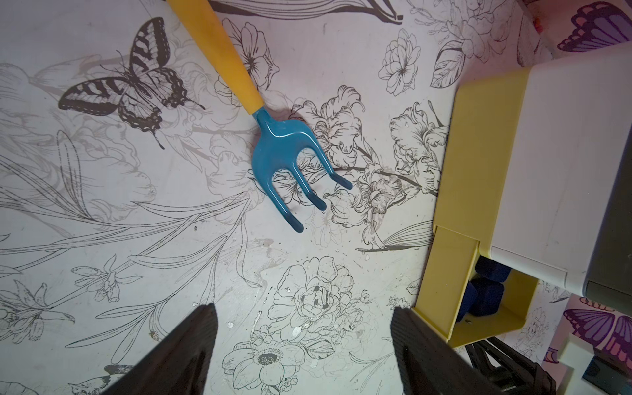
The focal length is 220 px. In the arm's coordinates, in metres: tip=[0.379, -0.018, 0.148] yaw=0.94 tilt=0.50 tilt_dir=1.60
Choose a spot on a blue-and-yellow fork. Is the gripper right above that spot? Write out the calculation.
Blue-and-yellow fork: at (284, 149)
Where the gripper would land: (250, 224)
Gap right in the image ≈ 0.033 m
Gap up in the image ≈ 0.069 m
Image right, in the arm's axes = (cos(yaw), sin(yaw)) = (cos(0.94), sin(0.94)) = (0.590, 0.808)
Image up, in the arm's axes = (-sin(yaw), cos(yaw)) = (-0.808, 0.590)
Move = gap right * image right + gap up * image up = 0.033 * (0.590, 0.808) + 0.069 * (-0.808, 0.590) = (-0.036, 0.067) m
Target = tip + move = (0.379, -0.018) + (-0.036, 0.067) = (0.343, 0.049) m
Distance to move = sqrt((-0.036)^2 + 0.067^2) = 0.076 m
Lined up (within 0.02 m)? 0.076 >= 0.02, so no
